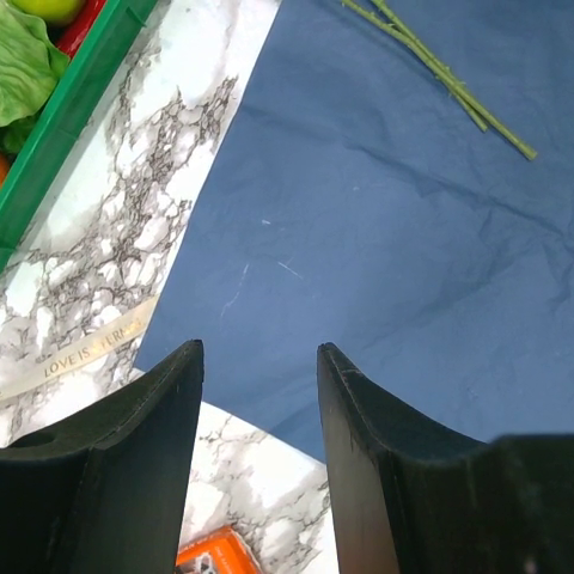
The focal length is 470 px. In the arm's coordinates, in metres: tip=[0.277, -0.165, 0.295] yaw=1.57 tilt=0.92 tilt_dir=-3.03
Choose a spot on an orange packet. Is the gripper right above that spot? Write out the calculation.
Orange packet: at (220, 553)
Spot straight below the gripper: (318, 324)
Gap right in the image ≈ -0.089 m
Gap up in the image ≈ -0.204 m
Image right, in the arm's axes = (cos(yaw), sin(yaw)) = (cos(1.57), sin(1.57)) = (0.001, 1.000)
Image up, in the arm's axes = (-sin(yaw), cos(yaw)) = (-1.000, 0.001)
Move = gap right * image right + gap up * image up = -0.089 * (0.001, 1.000) + (-0.204) * (-1.000, 0.001) = (0.204, -0.089) m
Goal = tip + move = (0.277, -0.165) + (0.204, -0.089) = (0.481, -0.254) m
Length of the move = sqrt(0.204^2 + (-0.089)^2) = 0.223 m
Lined up (within 0.02 m)? 0.223 >= 0.02, so no
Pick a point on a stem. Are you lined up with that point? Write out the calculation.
Stem: at (390, 29)
Spot straight below the gripper: (318, 324)
Gap right in the image ≈ 0.067 m
Gap up in the image ≈ 0.258 m
Image right, in the arm's axes = (cos(yaw), sin(yaw)) = (cos(1.57), sin(1.57)) = (0.001, 1.000)
Image up, in the arm's axes = (-sin(yaw), cos(yaw)) = (-1.000, 0.001)
Move = gap right * image right + gap up * image up = 0.067 * (0.001, 1.000) + 0.258 * (-1.000, 0.001) = (-0.258, 0.067) m
Goal = tip + move = (0.277, -0.165) + (-0.258, 0.067) = (0.019, -0.098) m
Length of the move = sqrt((-0.258)^2 + 0.067^2) = 0.267 m
Lined up (within 0.02 m)? 0.267 >= 0.02, so no
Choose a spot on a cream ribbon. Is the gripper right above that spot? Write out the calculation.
Cream ribbon: at (129, 325)
Spot straight below the gripper: (318, 324)
Gap right in the image ≈ -0.182 m
Gap up in the image ≈ -0.001 m
Image right, in the arm's axes = (cos(yaw), sin(yaw)) = (cos(1.57), sin(1.57)) = (0.001, 1.000)
Image up, in the arm's axes = (-sin(yaw), cos(yaw)) = (-1.000, 0.001)
Move = gap right * image right + gap up * image up = -0.182 * (0.001, 1.000) + (-0.001) * (-1.000, 0.001) = (0.001, -0.182) m
Goal = tip + move = (0.277, -0.165) + (0.001, -0.182) = (0.278, -0.347) m
Length of the move = sqrt(0.001^2 + (-0.182)^2) = 0.182 m
Lined up (within 0.02 m)? 0.182 >= 0.02, so no
